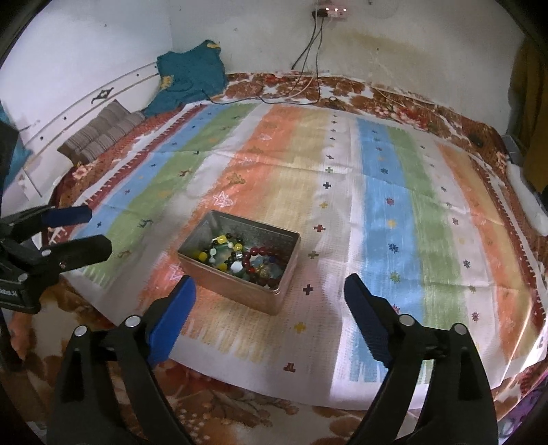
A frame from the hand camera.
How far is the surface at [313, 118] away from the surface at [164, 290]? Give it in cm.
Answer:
Somewhere around 66.1 centimeters.
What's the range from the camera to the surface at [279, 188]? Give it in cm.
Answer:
It's roughly 42.6 centimeters from the lens.
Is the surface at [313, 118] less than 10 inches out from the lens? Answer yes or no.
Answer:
no
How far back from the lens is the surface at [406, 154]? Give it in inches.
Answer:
Close to 20.6 inches.
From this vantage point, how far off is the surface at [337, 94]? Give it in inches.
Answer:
It's 31.1 inches away.
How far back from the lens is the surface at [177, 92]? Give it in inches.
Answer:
Its depth is about 31.4 inches.
